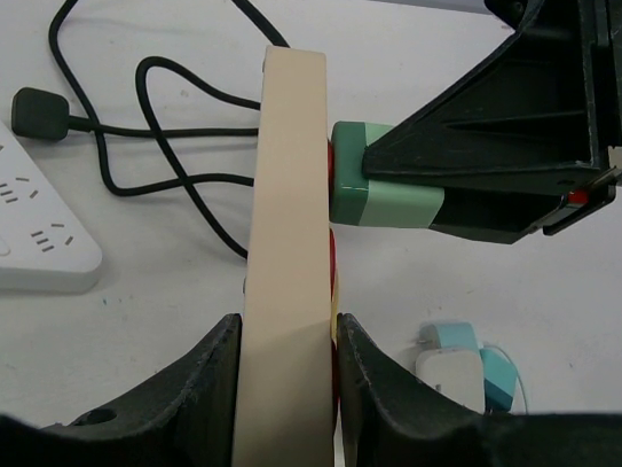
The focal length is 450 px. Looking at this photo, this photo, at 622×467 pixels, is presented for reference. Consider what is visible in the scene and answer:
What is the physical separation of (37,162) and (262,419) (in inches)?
12.76

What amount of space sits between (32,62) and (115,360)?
0.876 ft

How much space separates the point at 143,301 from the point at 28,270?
8.0 centimetres

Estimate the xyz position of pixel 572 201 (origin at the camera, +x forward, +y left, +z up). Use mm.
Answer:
(177, -105, 13)

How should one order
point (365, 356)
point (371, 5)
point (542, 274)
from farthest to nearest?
1. point (371, 5)
2. point (542, 274)
3. point (365, 356)

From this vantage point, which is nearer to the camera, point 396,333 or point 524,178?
point 524,178

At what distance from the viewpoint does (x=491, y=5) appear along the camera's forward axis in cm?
25.2

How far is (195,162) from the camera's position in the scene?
0.404 metres

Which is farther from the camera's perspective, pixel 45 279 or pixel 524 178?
pixel 45 279

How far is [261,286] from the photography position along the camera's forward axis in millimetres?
139

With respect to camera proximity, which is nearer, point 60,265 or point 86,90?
point 60,265

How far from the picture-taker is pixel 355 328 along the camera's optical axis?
0.407 ft

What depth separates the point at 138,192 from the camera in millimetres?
362

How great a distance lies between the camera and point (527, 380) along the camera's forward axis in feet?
1.449

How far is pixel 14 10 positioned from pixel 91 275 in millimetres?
269

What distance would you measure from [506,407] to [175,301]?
0.988 ft

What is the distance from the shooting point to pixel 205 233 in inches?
14.85

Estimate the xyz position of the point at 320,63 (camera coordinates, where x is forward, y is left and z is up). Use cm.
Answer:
(19.8, -0.4, 7.4)

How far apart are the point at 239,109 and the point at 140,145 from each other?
109 millimetres

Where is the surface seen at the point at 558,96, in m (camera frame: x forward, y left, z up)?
(0.173, -0.097, 0.053)

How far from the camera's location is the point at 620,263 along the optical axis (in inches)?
23.32

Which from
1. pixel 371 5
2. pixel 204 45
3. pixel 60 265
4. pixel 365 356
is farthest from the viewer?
pixel 371 5

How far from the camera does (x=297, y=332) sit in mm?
130
